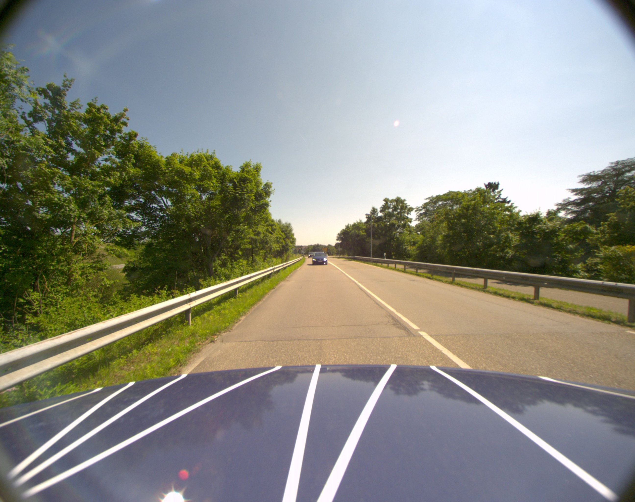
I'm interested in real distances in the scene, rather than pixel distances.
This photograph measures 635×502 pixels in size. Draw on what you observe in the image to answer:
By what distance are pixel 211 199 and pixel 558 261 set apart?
2176 cm

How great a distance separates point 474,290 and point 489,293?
22.5 inches

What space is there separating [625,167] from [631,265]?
2011 inches

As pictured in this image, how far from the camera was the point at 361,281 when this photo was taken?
1182 centimetres

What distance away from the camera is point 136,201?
13246 mm

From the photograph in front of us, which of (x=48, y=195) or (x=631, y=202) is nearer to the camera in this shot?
(x=48, y=195)

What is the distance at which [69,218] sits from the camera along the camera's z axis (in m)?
5.64

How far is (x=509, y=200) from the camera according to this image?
58.5m

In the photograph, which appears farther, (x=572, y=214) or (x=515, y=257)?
(x=572, y=214)

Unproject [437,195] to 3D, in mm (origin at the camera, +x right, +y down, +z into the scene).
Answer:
(35531, -17300, 66515)

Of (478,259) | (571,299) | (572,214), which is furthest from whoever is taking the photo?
(572,214)

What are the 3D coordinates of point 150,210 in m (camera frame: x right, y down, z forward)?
(-10.55, -2.71, 13.97)

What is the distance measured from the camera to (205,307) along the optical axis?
16.5 ft

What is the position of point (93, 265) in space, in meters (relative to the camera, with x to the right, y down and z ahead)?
(-8.29, 0.44, 8.21)

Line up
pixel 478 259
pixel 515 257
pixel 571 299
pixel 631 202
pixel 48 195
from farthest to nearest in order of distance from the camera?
pixel 631 202 > pixel 478 259 > pixel 515 257 > pixel 571 299 > pixel 48 195

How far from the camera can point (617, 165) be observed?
135 ft

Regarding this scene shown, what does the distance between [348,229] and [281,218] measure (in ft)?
77.9

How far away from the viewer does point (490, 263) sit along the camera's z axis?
14.8 meters

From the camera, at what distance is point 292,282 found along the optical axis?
40.6 feet

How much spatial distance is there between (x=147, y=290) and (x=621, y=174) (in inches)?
2986

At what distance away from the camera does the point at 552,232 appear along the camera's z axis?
11.7 metres

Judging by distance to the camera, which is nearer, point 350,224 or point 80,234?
point 80,234

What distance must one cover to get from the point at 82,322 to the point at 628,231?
140 feet
